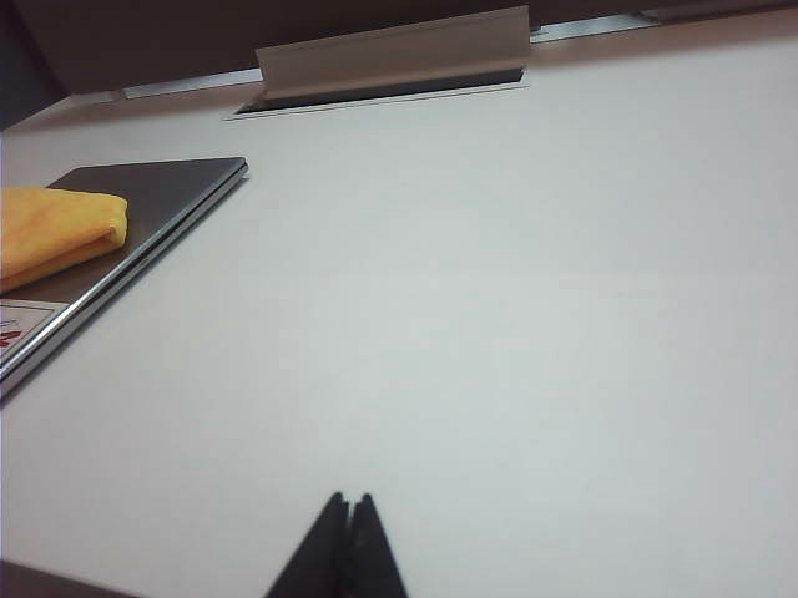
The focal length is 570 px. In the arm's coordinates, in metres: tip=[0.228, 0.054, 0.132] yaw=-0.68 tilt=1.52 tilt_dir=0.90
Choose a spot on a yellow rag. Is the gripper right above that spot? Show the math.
Yellow rag: pixel (56, 229)
Where the gripper would land: below the image
Offset right in the image ~ -0.273 m
Offset up in the image ~ 0.313 m
Image right, in the arm's axes = (cos(yaw), sin(yaw)) = (cos(-0.68), sin(-0.68)) = (0.778, -0.629)
Image up, in the arm's axes = (-sin(yaw), cos(yaw)) = (0.629, 0.778)
Move = offset right * image right + offset up * image up = -0.273 * (0.778, -0.629) + 0.313 * (0.629, 0.778) = (-0.016, 0.415) m
Goal = tip + move = (0.228, 0.054) + (-0.016, 0.415) = (0.212, 0.469) m
Length of the move = sqrt((-0.016)**2 + 0.415**2) = 0.415 m
Lined up (within 0.02 m)? 0.415 >= 0.02, so no
